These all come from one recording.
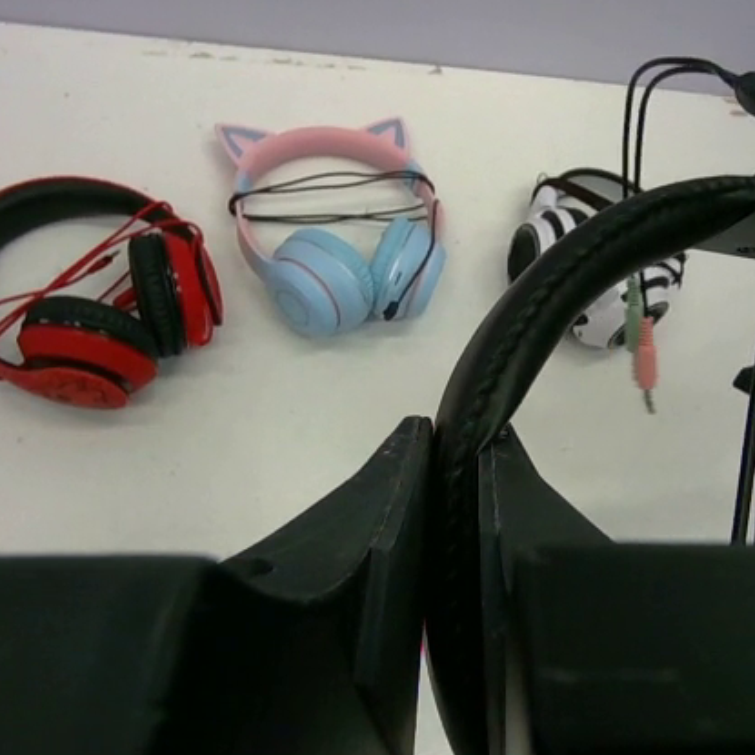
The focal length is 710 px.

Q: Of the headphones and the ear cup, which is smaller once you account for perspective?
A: The ear cup.
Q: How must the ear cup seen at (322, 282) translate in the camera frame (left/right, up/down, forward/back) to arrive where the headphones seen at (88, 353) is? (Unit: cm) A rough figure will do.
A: Left: 13 cm / down: 5 cm / back: 8 cm.
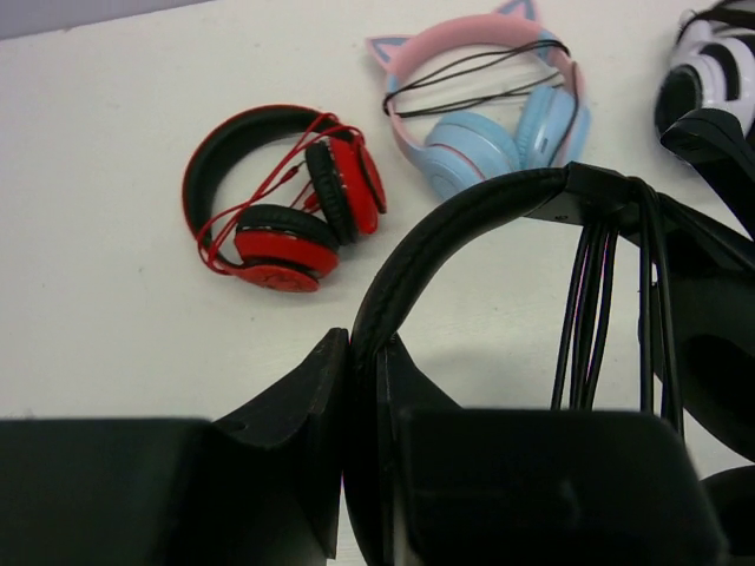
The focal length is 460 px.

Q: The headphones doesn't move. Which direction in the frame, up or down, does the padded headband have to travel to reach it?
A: Down.
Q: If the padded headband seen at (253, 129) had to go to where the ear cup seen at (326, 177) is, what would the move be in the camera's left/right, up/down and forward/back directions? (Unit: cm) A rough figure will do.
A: Right: 8 cm / down: 7 cm / back: 8 cm.
